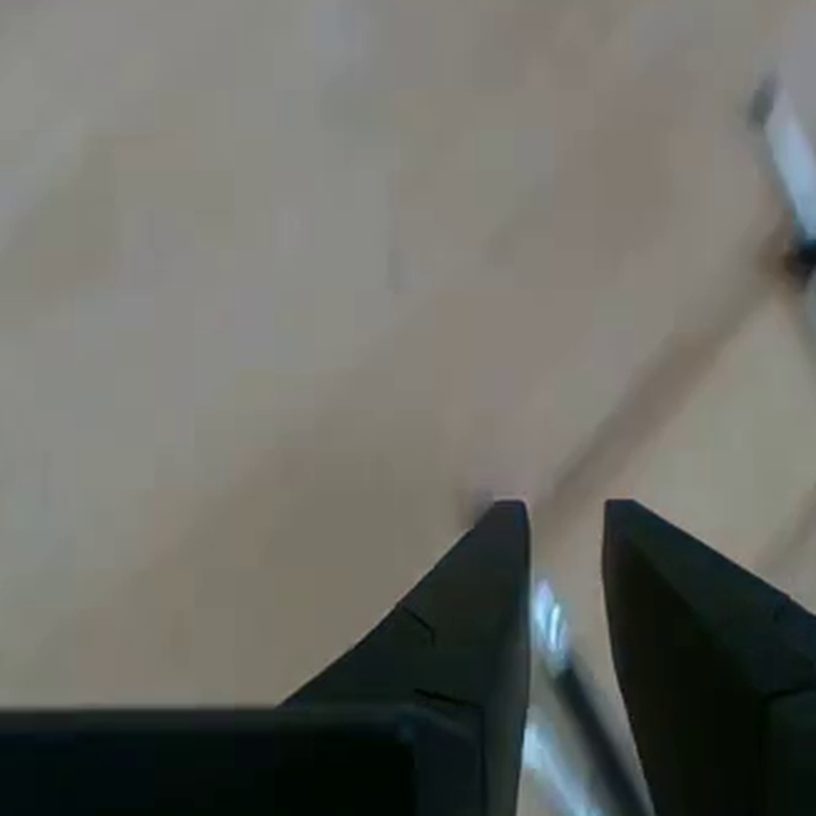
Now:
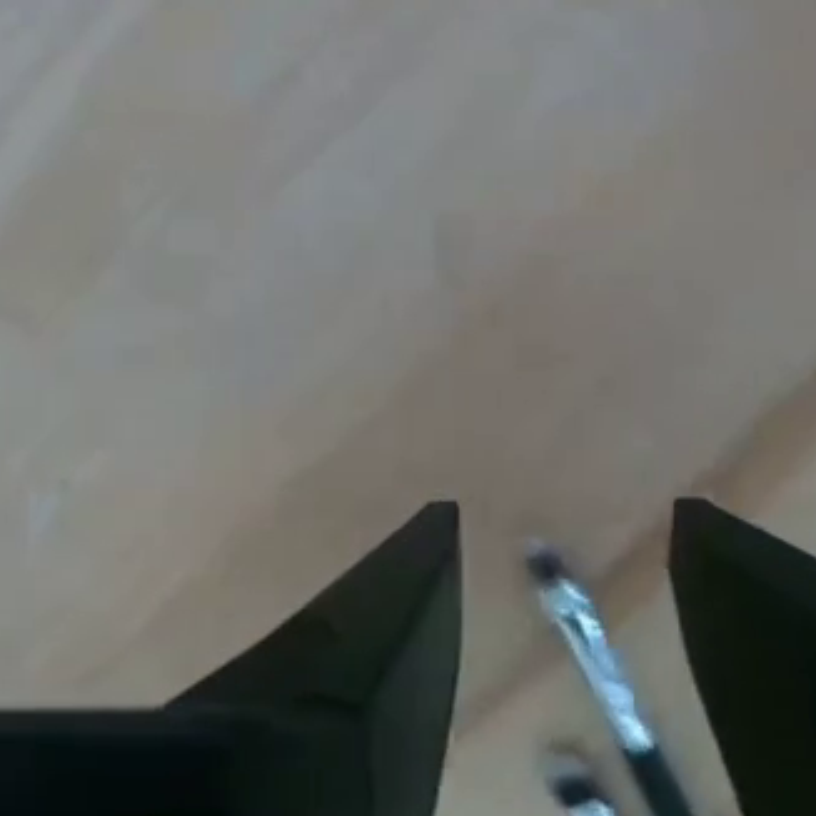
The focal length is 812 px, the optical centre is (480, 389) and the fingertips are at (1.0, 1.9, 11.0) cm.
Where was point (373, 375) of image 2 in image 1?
[326, 365]
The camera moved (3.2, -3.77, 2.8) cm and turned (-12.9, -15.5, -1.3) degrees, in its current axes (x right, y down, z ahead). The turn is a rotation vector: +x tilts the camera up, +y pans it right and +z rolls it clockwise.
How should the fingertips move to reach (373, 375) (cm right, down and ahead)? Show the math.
In image 1: (326, 365)
Lens distortion: small
With the camera's turn undone = (326, 365) rotated by (12.9, 15.5, 1.3) degrees = (550, 177)
Disparity in y = 177 − 375 = -198 px
Pixels from centre = 177 − 389 = -212 px
Depth = (focal length × move down − pixels from centre × move ahead) / disparity = (812 × (-3.77) − (-212) × 2.8) / (-198) = (-3061.24 − (-593.6)) / (-198) = -2467.64 / (-198) = 12.5 cm
Right of the camera = (x − centre x) × depth / focal length = (373 − 480) × 12.5 / 812 = -1.6 cm
Down from the camera = (y − centre y) × depth / focal length = (375 − 389) × 12.5 / 812 = -0.2 cm
Offset = (right, down, depth) − fingertips = (-1.6, -0.2, 12.5) − (1.0, 1.9, 11.0) = (-2.6, -2.1, 1.5) cm
Between the fingers? no
